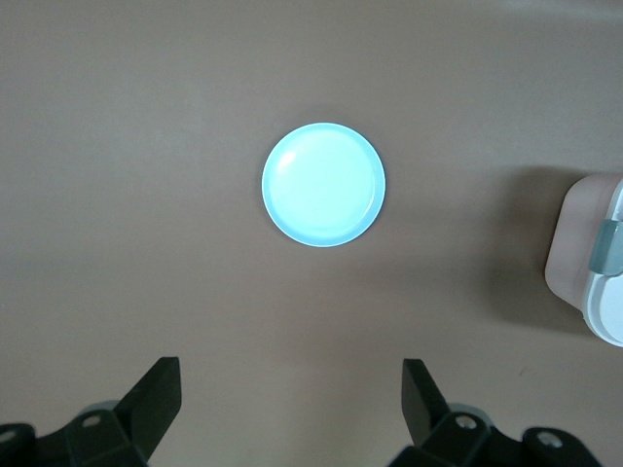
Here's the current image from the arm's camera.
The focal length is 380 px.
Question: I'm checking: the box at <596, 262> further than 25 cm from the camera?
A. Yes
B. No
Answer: A.

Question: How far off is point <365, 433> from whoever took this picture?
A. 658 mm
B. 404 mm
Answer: A.

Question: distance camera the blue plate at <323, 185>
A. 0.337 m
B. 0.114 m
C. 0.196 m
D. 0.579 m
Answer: D.

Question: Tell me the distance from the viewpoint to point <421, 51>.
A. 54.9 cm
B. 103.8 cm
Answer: A.

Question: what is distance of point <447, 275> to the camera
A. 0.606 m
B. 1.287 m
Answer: A.

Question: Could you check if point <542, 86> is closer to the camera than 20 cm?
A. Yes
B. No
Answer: B.

